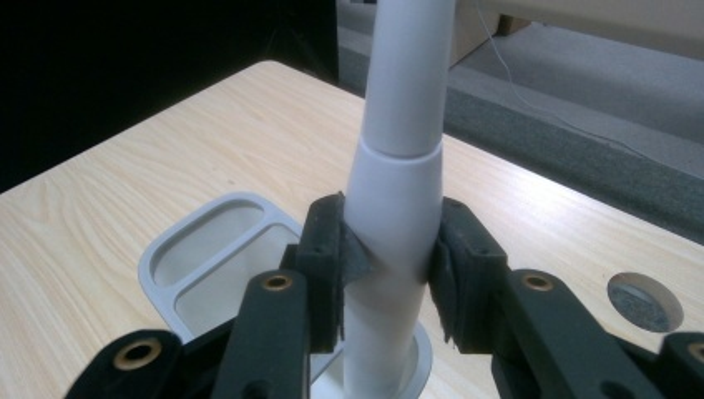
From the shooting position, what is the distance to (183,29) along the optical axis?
946mm

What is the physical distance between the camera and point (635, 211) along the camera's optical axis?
1.171m

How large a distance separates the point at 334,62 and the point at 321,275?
5.019ft

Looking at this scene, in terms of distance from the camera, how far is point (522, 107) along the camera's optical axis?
155.3 centimetres

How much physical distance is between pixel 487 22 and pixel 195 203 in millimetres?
1923

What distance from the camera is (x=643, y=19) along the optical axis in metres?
1.162

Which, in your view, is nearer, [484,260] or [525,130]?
[484,260]

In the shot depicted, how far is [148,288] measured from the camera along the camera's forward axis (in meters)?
0.175

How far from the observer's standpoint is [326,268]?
0.242 feet

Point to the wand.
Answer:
[399,167]

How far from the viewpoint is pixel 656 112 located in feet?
4.911

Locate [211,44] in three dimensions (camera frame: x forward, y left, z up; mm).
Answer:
(1035, 401, 451)

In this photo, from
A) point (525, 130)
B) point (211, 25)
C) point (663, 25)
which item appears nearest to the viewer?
point (211, 25)

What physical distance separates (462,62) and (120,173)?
1765 mm

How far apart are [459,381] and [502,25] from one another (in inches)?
85.59

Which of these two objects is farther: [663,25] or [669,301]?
[663,25]

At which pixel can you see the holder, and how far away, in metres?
(146, 268), 0.183 metres

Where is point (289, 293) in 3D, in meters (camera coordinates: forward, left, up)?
(0.067, 0.011, -0.017)

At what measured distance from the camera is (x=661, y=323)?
10.76 inches
